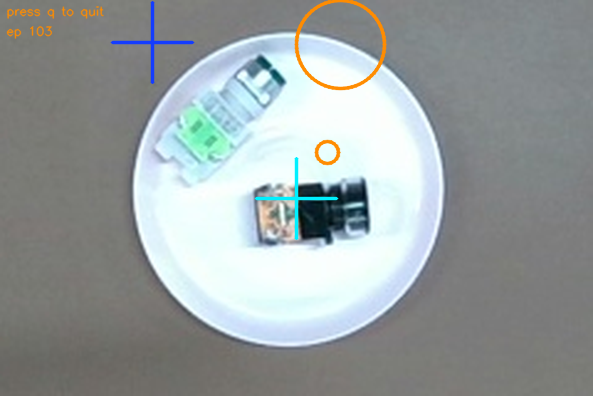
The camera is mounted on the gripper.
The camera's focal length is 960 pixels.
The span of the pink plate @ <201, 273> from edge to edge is 19 centimeters.
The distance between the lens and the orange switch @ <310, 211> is 57 centimeters.
